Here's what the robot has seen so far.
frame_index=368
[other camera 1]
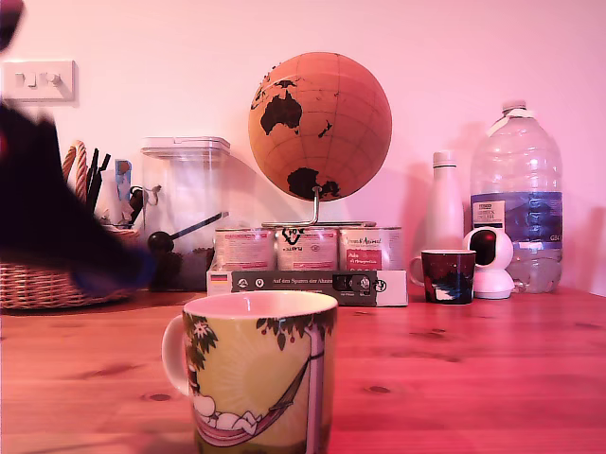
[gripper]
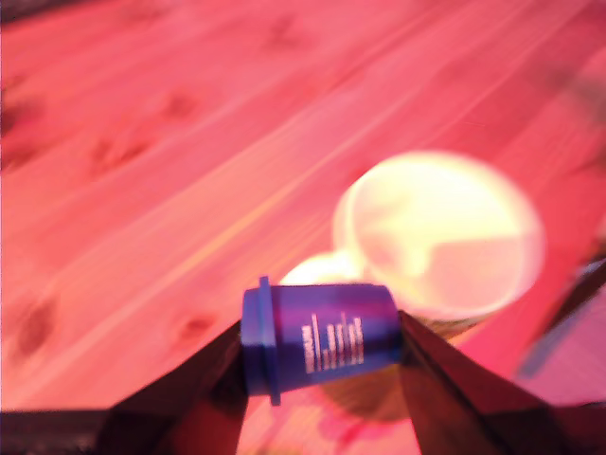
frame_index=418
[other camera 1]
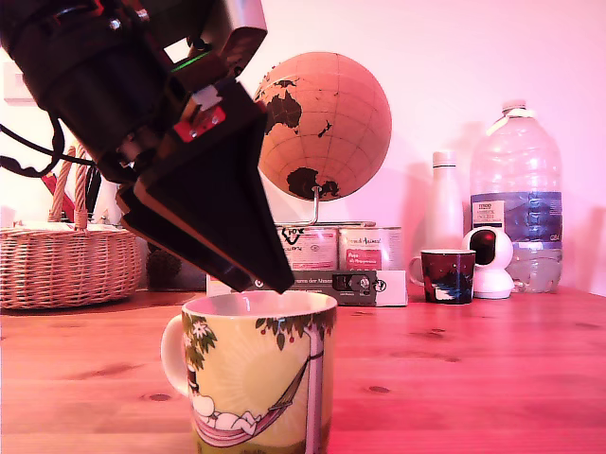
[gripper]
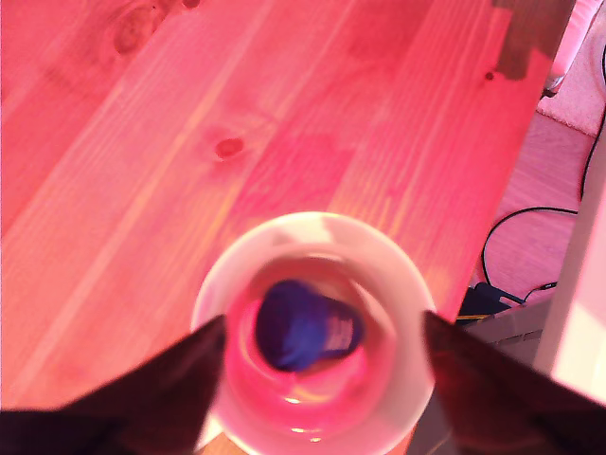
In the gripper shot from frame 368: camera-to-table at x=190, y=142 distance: 12.4 in
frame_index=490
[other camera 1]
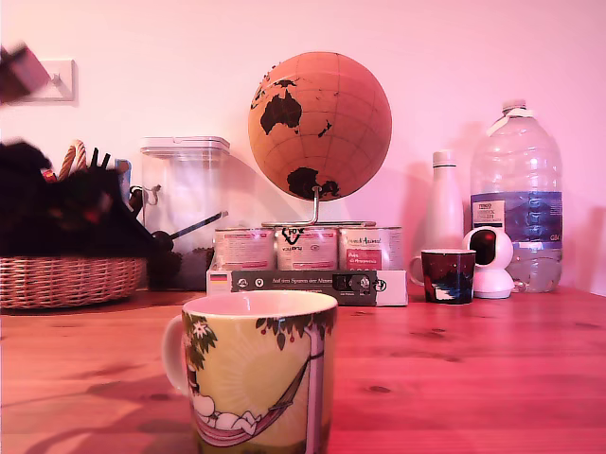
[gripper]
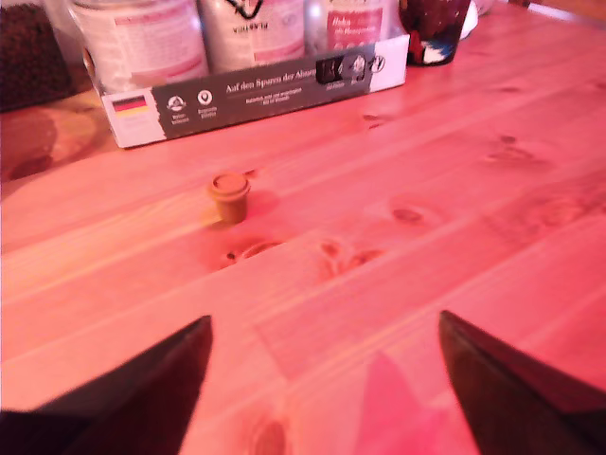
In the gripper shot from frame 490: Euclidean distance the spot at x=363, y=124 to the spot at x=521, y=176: 5.9 in
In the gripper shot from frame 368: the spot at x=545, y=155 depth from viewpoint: 12.8 in
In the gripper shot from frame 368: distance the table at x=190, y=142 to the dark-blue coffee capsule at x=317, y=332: 9.5 in
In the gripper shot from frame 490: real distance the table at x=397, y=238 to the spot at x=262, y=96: 8.0 in
